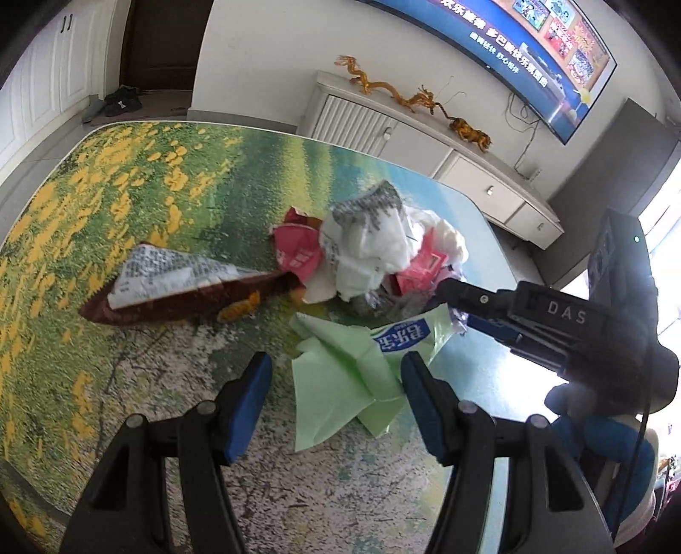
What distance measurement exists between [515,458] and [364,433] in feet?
0.293

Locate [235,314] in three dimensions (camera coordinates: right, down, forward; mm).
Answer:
(-53, 14, 130)

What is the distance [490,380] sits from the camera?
0.599 ft

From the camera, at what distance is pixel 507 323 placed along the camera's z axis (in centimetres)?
12.6

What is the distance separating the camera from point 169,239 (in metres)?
0.150

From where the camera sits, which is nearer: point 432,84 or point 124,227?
point 124,227

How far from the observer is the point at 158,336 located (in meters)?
0.117

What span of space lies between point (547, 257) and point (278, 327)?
2.093 meters

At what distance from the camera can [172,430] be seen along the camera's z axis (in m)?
0.065

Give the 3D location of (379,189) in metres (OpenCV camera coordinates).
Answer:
(0.024, -0.055, 0.141)

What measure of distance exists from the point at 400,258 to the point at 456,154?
3.705ft

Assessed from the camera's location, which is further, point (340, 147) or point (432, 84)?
point (432, 84)

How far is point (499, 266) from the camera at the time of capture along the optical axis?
11.40 inches

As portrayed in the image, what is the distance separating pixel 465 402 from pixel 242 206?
0.634 feet

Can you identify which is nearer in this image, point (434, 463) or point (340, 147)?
point (434, 463)

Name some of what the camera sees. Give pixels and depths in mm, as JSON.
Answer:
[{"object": "brown snack bag", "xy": [170, 290], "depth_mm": 103}, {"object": "green wrapper", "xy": [353, 366], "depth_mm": 127}]

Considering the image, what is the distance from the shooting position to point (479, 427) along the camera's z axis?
6.4 centimetres

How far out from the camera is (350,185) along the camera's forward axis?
25.5cm
